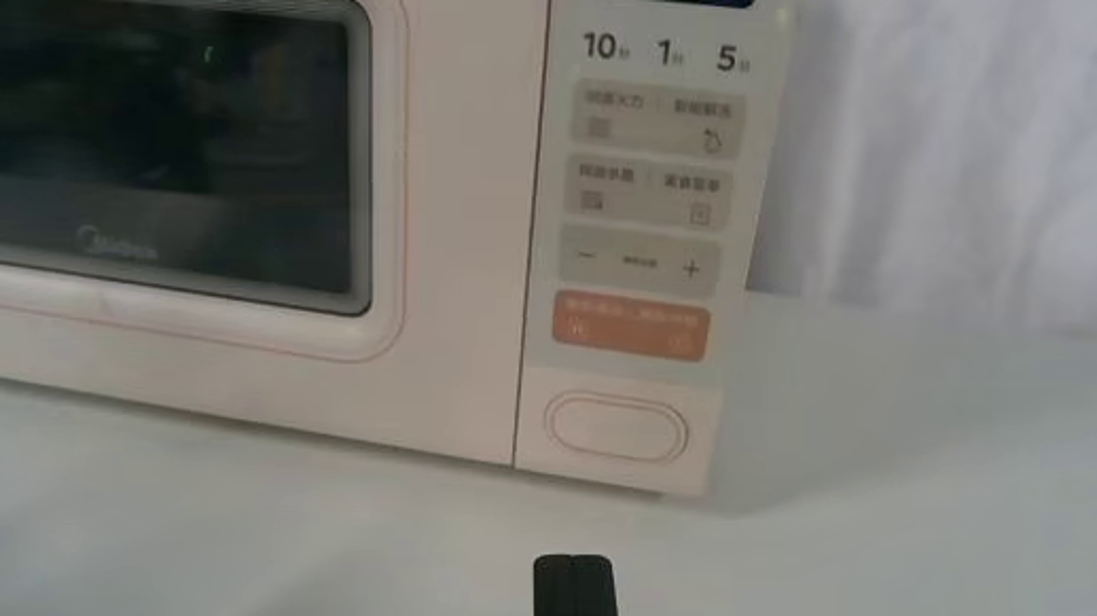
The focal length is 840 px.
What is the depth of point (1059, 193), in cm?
59.9
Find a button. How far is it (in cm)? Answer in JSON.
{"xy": [589, 422], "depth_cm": 33.6}
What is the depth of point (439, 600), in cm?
30.2
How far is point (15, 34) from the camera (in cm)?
31.5
